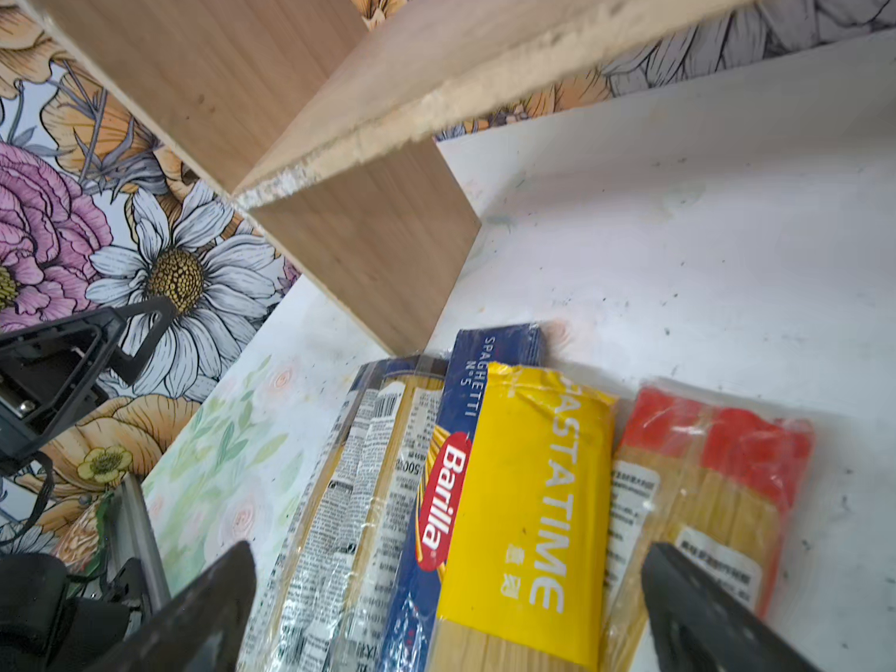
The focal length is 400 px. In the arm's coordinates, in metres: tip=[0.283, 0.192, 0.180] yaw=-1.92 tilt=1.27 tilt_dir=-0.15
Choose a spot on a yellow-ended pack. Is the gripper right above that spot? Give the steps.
Yellow-ended pack: at (521, 589)
Where the gripper would land: (603, 644)
Gap right in the picture ~ -0.030 m
Gap up in the picture ~ 0.021 m
Picture right, in the arm's axes = (cos(yaw), sin(yaw)) = (cos(-1.92), sin(-1.92)) = (-0.342, -0.940)
Picture up, in the arm's axes = (-sin(yaw), cos(yaw)) = (0.940, -0.342)
Move = gap right * picture right + gap up * picture up = -0.030 * (-0.342, -0.940) + 0.021 * (0.940, -0.342) = (0.030, 0.021) m
Goal = tip + move = (0.283, 0.192) + (0.030, 0.021) = (0.313, 0.213) m
Distance to move = sqrt(0.030**2 + 0.021**2) = 0.037 m
Lined up (within 0.02 m)? 0.037 >= 0.02, so no
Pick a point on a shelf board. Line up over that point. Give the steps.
Shelf board: at (502, 30)
Where the gripper would land: (603, 644)
Gap right in the picture ~ 0.054 m (as if seen from straight overhead; perspective puts the point's pixel left of the landing spot)
Gap up in the picture ~ 0.142 m
Picture right, in the arm's axes = (cos(yaw), sin(yaw)) = (cos(-1.92), sin(-1.92)) = (-0.342, -0.940)
Picture up, in the arm's axes = (-sin(yaw), cos(yaw)) = (0.940, -0.342)
Move = gap right * picture right + gap up * picture up = 0.054 * (-0.342, -0.940) + 0.142 * (0.940, -0.342) = (0.115, -0.099) m
Goal = tip + move = (0.283, 0.192) + (0.115, -0.099) = (0.398, 0.093) m
Distance to move = sqrt(0.115**2 + (-0.099)**2) = 0.152 m
Lined up before moving (within 0.02 m)? 0.152 >= 0.02, so no
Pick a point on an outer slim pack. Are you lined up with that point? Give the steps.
Outer slim pack: at (505, 344)
Where the gripper would land: (603, 644)
Gap right in the picture ~ -0.028 m
Gap up in the picture ~ 0.181 m
Picture right, in the arm's axes = (cos(yaw), sin(yaw)) = (cos(-1.92), sin(-1.92)) = (-0.342, -0.940)
Picture up, in the arm's axes = (-sin(yaw), cos(yaw)) = (0.940, -0.342)
Move = gap right * picture right + gap up * picture up = -0.028 * (-0.342, -0.940) + 0.181 * (0.940, -0.342) = (0.180, -0.036) m
Goal = tip + move = (0.283, 0.192) + (0.180, -0.036) = (0.463, 0.156) m
Distance to move = sqrt(0.180**2 + (-0.036)**2) = 0.184 m
Lined up (within 0.02 m)? 0.184 >= 0.02, so no
